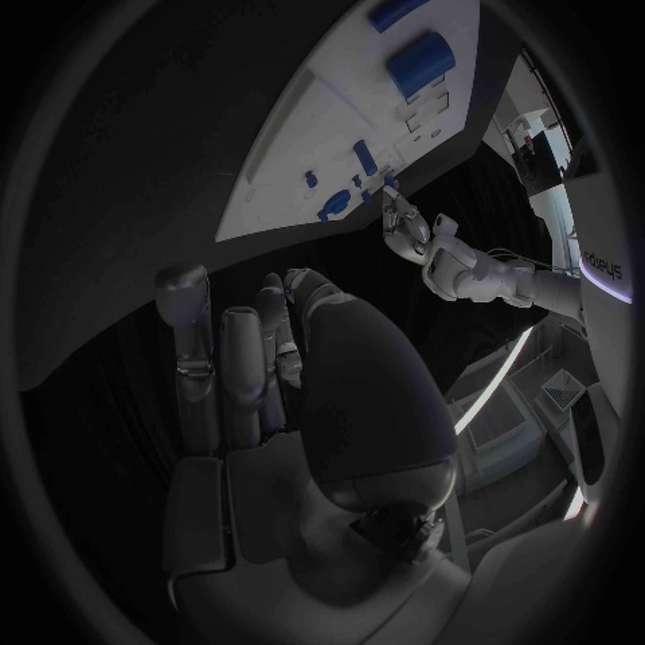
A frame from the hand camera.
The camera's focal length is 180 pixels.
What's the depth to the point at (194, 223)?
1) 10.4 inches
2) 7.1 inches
2)

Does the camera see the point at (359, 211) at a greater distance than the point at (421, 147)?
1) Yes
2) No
1)

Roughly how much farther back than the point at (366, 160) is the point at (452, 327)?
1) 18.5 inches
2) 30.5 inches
2)

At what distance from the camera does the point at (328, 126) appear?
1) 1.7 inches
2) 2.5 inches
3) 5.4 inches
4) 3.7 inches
3)

